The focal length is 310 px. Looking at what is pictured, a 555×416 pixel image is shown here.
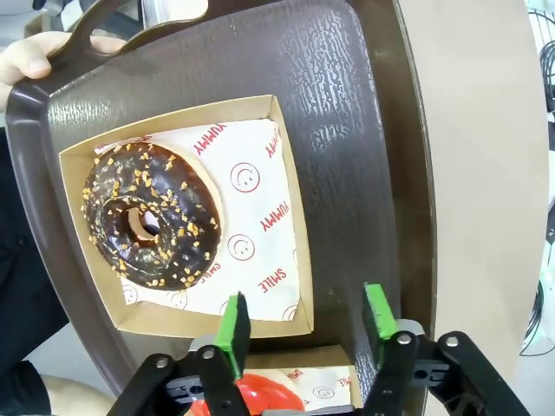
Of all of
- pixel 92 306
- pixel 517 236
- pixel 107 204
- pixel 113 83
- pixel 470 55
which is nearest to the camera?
pixel 107 204

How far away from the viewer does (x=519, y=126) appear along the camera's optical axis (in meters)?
0.351

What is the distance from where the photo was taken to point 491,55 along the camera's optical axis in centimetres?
33.1

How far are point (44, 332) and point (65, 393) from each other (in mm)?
120

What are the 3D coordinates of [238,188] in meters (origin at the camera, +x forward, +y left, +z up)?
(0.154, 0.019, 0.012)

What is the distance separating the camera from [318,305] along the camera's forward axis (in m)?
0.211

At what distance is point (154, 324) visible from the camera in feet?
0.625

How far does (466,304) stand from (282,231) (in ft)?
1.446

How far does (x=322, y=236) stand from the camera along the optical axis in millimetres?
198

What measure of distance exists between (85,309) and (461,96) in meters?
0.504

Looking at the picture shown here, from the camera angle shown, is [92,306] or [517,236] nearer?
[92,306]

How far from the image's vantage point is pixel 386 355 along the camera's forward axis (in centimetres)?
8.7

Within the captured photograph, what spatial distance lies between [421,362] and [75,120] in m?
0.260

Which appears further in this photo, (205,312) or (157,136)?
(205,312)

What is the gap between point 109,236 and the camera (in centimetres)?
16.1

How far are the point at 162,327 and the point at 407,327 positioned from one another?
0.501 ft

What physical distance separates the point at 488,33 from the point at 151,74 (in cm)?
44.0

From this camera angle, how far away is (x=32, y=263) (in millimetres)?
404

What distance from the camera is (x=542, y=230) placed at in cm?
38.4

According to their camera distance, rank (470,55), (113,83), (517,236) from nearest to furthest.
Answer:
(113,83), (470,55), (517,236)

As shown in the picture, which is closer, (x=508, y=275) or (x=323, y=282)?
(x=323, y=282)

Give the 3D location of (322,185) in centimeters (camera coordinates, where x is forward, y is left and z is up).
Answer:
(18.9, -2.7, 1.6)

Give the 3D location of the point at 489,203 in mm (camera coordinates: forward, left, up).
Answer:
(389, -312, 13)
